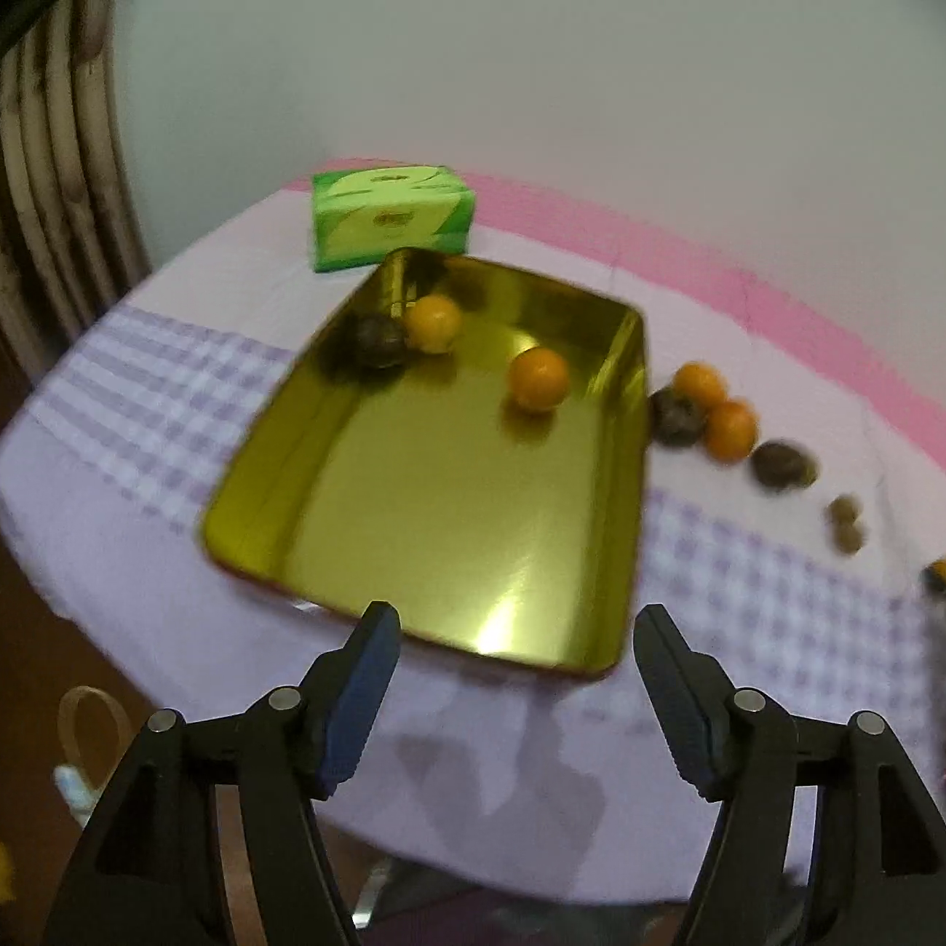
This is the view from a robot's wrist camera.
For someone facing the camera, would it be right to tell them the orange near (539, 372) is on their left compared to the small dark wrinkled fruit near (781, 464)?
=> No.
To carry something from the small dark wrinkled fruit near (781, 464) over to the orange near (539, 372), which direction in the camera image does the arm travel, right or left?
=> Left.
